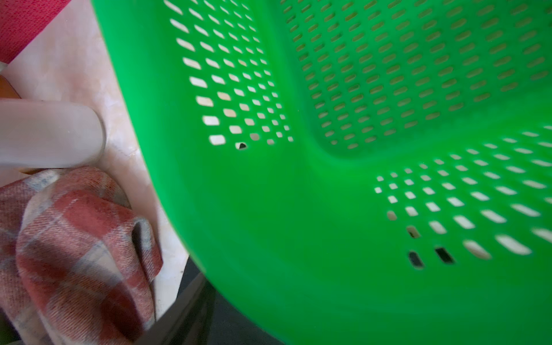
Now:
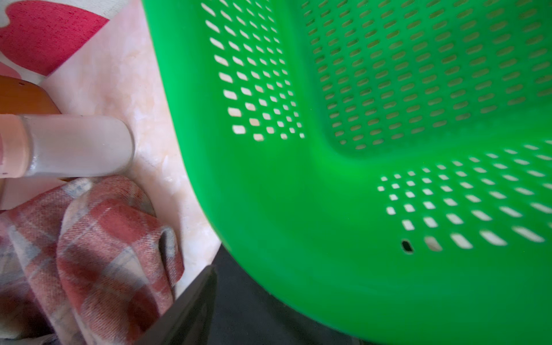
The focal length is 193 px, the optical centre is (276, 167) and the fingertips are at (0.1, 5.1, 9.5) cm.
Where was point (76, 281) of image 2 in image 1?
[40, 279]
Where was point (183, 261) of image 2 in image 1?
[161, 255]
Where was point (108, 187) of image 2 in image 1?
[75, 178]
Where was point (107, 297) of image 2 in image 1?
[77, 295]
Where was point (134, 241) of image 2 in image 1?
[104, 234]
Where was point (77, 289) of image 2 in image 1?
[41, 287]
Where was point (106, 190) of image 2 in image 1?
[73, 181]
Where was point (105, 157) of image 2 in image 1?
[73, 146]
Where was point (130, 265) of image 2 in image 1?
[103, 261]
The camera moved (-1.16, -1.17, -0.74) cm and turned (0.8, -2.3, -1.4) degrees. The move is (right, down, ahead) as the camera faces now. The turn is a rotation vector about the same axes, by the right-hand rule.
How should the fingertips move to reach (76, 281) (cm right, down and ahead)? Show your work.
Match in image 1: (40, 279)
Lens distortion: small
With the camera's turn undone = (40, 279) rotated by (-0.8, 2.3, 1.4) degrees = (54, 272)
Parallax in x = 54 - 76 = -22 px
Pixels from centre = 54 - 276 = -222 px
Depth = (focal length * move right - pixels from centre * move ahead) / parallax = (193 * (-1.16) - (-222) * (-0.74)) / (-22) = (-223.88 - 164.28) / (-22) = -388.16 / (-22) = 17.6 cm
Right of the camera: about -18.2 cm
Down from the camera: about 9.6 cm
From the fingertips = (right, down, depth) - fingertips = (-18.2, 9.6, 17.6) - (0.1, 5.1, 9.5) = (-18.3, 4.5, 8.1) cm
Would closing now pinch that exact spot? no
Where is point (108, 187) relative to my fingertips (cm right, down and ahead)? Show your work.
Match in image 1: (75, 178)
Lens distortion: small
With the camera's turn undone = (75, 178) rotated by (-0.8, 2.3, 1.4) degrees = (90, 176)
Parallax in x = 90 - 108 = -18 px
Pixels from centre = 90 - 276 = -186 px
Depth = (focal length * move right - pixels from centre * move ahead) / parallax = (193 * (-1.16) - (-186) * (-0.74)) / (-18) = (-223.88 - 137.64) / (-18) = -361.52 / (-18) = 20.1 cm
Right of the camera: about -17.5 cm
Down from the camera: about 1.9 cm
From the fingertips = (right, down, depth) - fingertips = (-17.5, 1.9, 20.1) - (0.1, 5.1, 9.5) = (-17.6, -3.2, 10.6) cm
Would closing now pinch that exact spot? no
